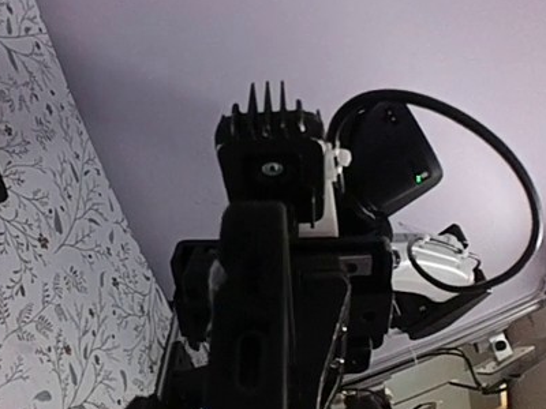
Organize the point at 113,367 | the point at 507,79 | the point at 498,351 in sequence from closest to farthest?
the point at 113,367 < the point at 507,79 < the point at 498,351

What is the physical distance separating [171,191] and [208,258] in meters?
0.582

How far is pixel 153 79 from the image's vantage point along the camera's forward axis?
2.312 feet

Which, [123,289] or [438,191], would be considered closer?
[123,289]

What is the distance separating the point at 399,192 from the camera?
256 mm

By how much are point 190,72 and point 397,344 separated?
633mm

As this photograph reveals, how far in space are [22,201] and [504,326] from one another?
92.2 cm

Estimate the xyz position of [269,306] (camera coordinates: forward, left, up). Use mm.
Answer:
(73, 0, -16)

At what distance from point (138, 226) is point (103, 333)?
0.296 meters

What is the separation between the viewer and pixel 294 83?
72.2 centimetres

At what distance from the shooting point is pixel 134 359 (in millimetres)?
559

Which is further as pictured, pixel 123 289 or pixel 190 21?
pixel 190 21

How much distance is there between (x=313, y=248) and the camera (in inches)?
8.01

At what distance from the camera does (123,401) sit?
1.594 ft

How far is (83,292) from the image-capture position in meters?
0.500

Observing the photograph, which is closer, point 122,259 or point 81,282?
point 81,282

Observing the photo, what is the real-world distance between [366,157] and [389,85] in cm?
53.3

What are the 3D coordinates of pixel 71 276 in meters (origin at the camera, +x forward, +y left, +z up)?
(0.484, 0.224, -0.082)

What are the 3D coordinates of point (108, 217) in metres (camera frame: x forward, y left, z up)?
(0.649, 0.239, -0.020)

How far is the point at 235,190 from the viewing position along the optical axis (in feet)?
0.551

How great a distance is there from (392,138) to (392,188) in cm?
2.8

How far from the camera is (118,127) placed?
0.722m

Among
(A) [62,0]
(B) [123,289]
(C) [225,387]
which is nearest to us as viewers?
(C) [225,387]
